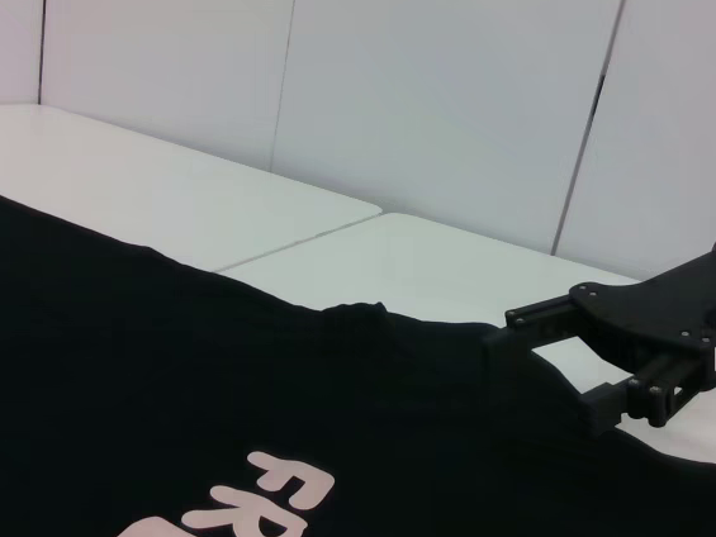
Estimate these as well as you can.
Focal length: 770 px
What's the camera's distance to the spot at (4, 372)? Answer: 16.3 in.
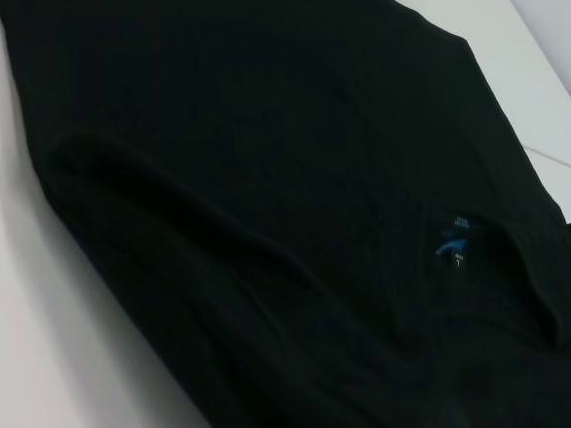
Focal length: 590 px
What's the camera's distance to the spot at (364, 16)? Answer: 19.9 in.
